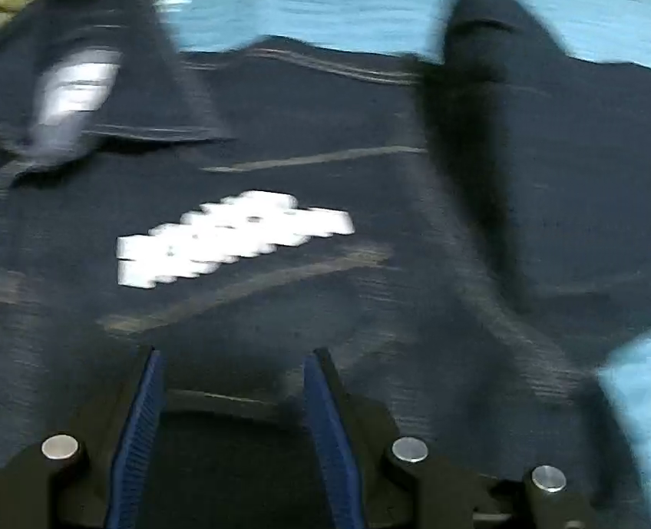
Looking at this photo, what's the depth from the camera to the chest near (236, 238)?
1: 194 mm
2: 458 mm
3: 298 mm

1

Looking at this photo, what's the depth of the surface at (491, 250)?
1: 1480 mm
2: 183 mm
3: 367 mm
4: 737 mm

2

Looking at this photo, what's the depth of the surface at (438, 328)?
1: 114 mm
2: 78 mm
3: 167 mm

3

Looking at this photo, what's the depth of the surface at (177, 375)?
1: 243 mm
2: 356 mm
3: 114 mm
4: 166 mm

4

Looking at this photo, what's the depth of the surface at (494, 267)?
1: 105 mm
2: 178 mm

2

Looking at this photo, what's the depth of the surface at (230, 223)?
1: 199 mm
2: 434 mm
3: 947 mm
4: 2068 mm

1

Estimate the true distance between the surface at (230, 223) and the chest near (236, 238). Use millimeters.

9 mm

